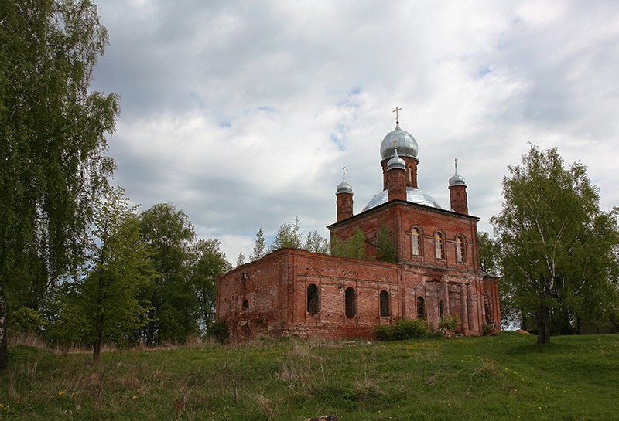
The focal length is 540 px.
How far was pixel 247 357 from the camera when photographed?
56.2ft

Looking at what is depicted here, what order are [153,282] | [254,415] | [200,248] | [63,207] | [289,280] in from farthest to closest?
[200,248], [153,282], [289,280], [63,207], [254,415]

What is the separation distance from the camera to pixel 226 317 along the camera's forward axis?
3138cm

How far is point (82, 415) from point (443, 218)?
27848 millimetres

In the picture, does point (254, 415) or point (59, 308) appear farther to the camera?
point (59, 308)

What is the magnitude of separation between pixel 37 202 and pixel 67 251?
1.69 m

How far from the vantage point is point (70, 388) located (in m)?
11.7

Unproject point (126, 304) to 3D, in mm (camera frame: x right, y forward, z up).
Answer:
(-5367, 15945, -2768)

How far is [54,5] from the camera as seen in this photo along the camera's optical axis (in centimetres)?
1419

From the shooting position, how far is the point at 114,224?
1634 cm

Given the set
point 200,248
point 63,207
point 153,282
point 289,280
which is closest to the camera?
point 63,207

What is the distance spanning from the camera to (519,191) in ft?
70.2

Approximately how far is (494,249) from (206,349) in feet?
39.4

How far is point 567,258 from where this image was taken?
2008 centimetres

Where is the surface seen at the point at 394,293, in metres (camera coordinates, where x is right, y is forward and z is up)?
(4.84, 30.77, -4.68)

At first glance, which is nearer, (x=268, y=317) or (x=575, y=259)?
(x=575, y=259)

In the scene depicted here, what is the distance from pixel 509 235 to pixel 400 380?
10625 mm

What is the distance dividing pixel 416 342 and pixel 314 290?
236 inches

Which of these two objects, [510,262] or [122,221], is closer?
[122,221]

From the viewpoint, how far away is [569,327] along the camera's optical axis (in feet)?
114

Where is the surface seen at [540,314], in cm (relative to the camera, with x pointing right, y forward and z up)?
(878, 2067, -394)

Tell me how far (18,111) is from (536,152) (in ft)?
62.4

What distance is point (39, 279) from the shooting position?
13492 mm
